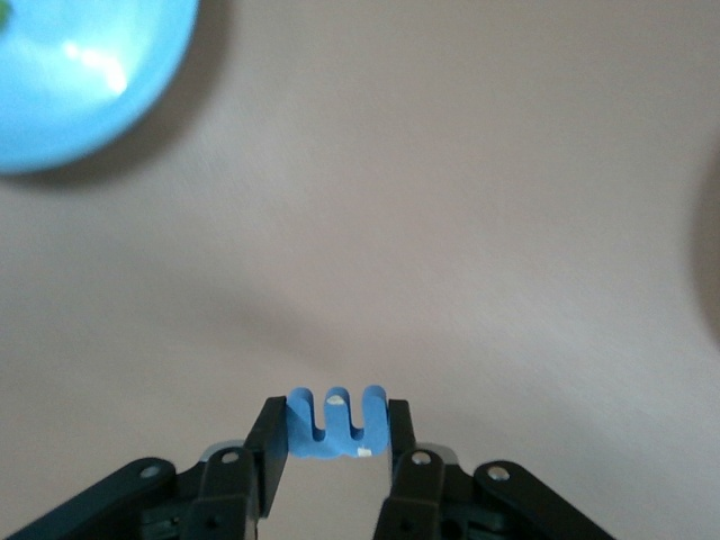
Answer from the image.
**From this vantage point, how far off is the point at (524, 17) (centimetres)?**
Approximately 23.9 centimetres

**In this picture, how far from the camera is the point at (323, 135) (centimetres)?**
Approximately 23.9 centimetres

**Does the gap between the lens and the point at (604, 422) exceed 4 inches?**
Yes

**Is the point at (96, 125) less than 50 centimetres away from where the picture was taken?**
Yes

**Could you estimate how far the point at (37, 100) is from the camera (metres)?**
Approximately 0.227 metres

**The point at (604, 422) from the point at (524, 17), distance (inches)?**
Approximately 9.1 inches

